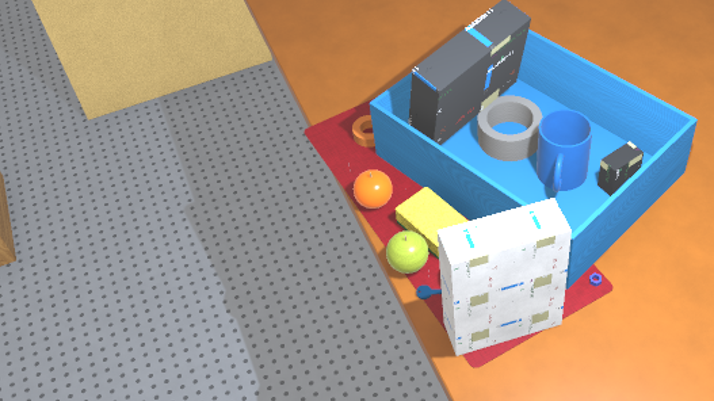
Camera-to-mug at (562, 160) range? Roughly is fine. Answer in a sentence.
The distance from the camera to the mug at (562, 160) comes out to 1.3 meters.
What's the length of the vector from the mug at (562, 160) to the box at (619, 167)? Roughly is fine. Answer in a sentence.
The box at (619, 167) lies at a distance from the mug at (562, 160) of about 0.1 meters.
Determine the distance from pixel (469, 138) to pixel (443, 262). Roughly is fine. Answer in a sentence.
Measured point to point, pixel (469, 138) and pixel (443, 262) are 0.4 meters apart.
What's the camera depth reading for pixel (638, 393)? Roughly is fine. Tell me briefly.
Measured from the camera, pixel (638, 393) is 1.2 meters away.
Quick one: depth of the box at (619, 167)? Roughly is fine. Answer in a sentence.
The estimated depth of the box at (619, 167) from the camera is 1.3 meters.
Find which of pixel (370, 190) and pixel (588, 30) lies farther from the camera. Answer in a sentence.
Looking at pixel (370, 190) and pixel (588, 30), the one further back is pixel (588, 30).
